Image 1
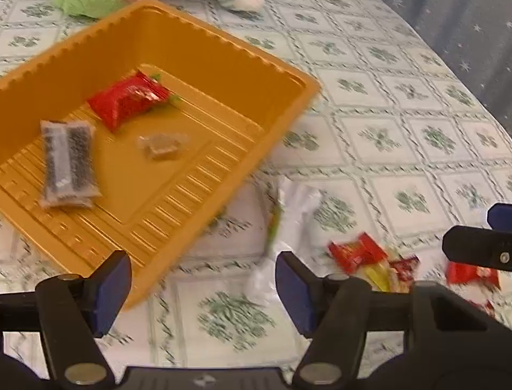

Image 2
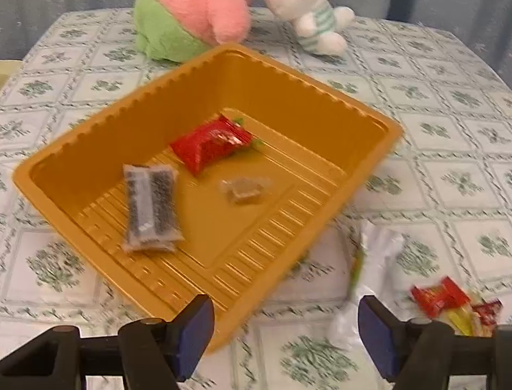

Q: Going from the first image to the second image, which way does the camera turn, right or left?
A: left
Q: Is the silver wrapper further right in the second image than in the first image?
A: yes
